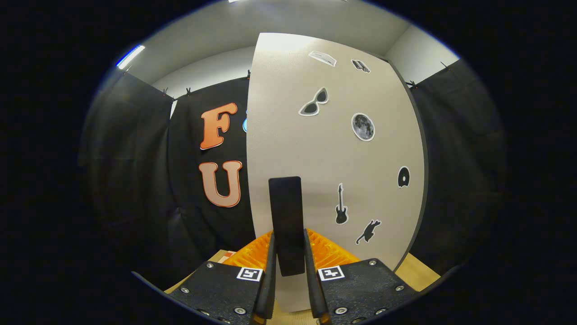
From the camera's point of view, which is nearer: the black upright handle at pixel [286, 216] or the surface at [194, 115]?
The black upright handle at pixel [286, 216]
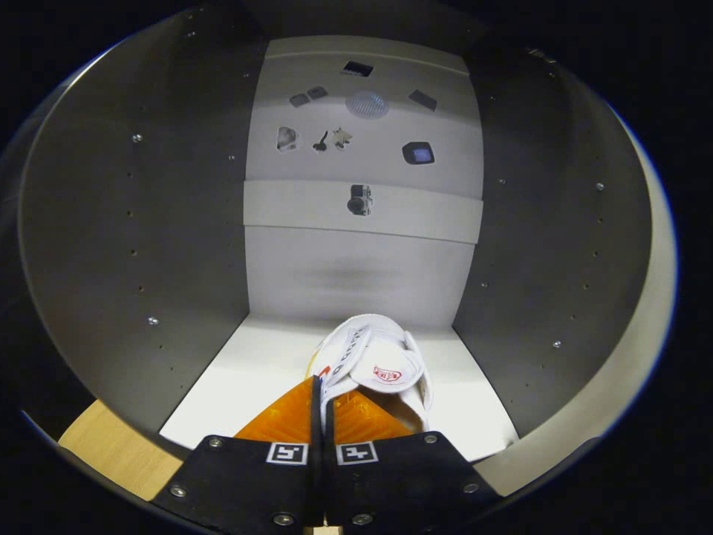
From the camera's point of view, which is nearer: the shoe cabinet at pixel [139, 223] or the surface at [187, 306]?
The shoe cabinet at pixel [139, 223]
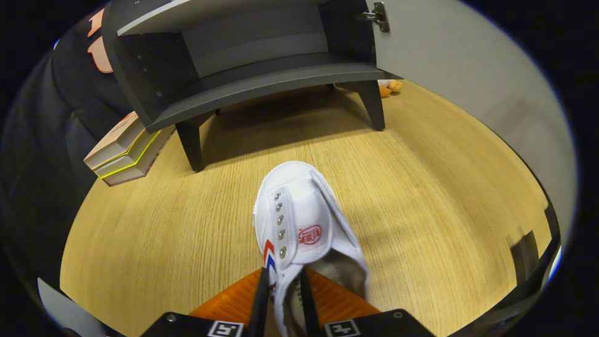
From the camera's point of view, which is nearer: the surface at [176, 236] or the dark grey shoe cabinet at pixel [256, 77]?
The surface at [176, 236]
